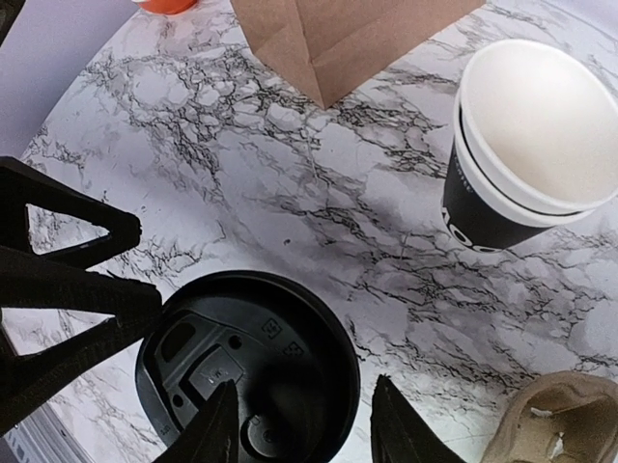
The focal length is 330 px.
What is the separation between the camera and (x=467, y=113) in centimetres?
11.3

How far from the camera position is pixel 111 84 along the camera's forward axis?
0.368m

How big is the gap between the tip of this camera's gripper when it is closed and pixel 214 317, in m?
0.039

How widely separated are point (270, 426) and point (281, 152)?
0.722ft

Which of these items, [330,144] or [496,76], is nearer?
[496,76]

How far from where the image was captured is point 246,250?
0.826 ft

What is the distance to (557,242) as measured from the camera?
0.202 m

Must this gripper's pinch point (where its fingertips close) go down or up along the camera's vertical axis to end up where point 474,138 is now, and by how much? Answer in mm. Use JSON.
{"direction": "up", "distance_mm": 86}

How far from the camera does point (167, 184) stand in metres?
0.289

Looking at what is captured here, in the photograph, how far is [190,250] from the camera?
0.262m

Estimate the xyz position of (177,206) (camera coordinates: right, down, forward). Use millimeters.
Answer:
(-109, -19, 278)

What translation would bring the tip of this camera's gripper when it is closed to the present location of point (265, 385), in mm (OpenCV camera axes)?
(-13, -2, 4)

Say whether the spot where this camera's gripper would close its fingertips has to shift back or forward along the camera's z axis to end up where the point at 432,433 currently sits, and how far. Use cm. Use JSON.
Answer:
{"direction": "back", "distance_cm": 3.1}

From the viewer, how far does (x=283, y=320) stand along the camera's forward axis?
100 millimetres

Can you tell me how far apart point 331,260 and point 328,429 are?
15.0 cm

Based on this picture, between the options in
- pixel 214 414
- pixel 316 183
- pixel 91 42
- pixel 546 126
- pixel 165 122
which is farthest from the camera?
pixel 91 42

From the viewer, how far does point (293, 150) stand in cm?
27.1

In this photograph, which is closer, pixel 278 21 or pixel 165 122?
pixel 278 21

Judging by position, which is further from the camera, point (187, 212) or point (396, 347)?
point (187, 212)

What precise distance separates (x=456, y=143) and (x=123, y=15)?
1.932ft

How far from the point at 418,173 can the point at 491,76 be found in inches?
5.06

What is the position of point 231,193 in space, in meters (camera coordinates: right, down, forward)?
(-0.058, -0.029, 0.271)

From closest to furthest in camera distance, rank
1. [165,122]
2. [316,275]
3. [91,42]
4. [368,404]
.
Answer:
[368,404], [316,275], [165,122], [91,42]

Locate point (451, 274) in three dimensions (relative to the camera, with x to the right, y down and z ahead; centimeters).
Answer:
(10.5, 3.2, 21.5)

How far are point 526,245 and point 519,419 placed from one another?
0.411 feet

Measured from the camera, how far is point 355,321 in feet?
0.719
